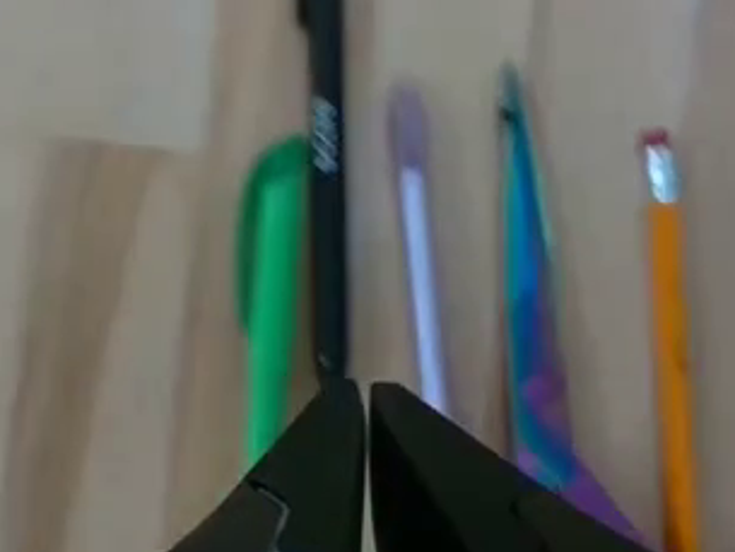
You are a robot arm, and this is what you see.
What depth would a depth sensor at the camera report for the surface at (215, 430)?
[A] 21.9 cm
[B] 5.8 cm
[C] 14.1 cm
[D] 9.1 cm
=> A
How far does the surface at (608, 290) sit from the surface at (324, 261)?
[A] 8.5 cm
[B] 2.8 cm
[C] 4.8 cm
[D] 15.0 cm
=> A
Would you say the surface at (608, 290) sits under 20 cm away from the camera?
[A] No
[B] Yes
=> A
